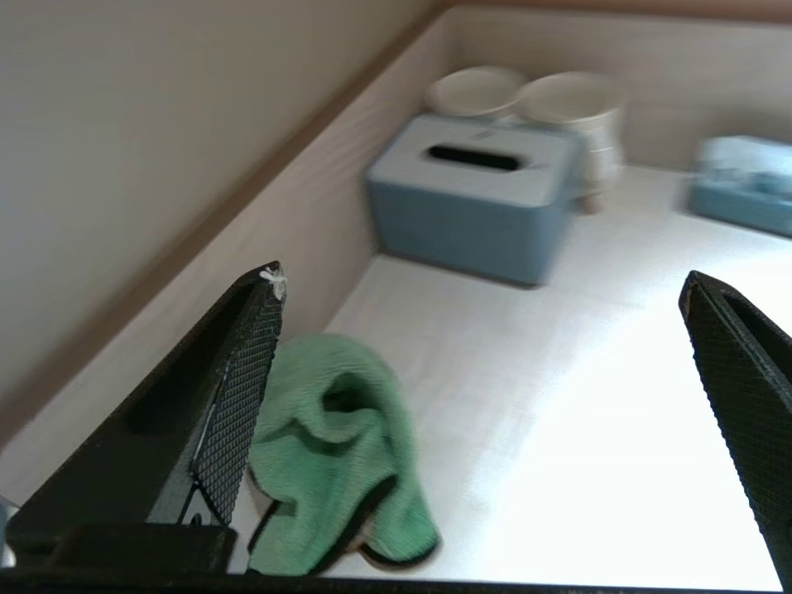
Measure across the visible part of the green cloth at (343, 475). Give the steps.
Physical size ≈ 13.2 cm
Endpoints: (343, 335), (343, 553)
Size in pixels = 553 − 335 = 218 px
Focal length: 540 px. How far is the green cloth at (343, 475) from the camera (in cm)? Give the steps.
Distance = focal length × physical size ÷ size in pixels = 540 × 13.2 ÷ 218 = 32.7 cm
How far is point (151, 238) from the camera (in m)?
0.296
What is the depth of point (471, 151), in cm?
46.5
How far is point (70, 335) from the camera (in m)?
0.266
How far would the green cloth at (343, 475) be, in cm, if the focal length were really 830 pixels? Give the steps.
Distance = focal length × physical size ÷ size in pixels = 830 × 13.2 ÷ 218 = 50.3 cm
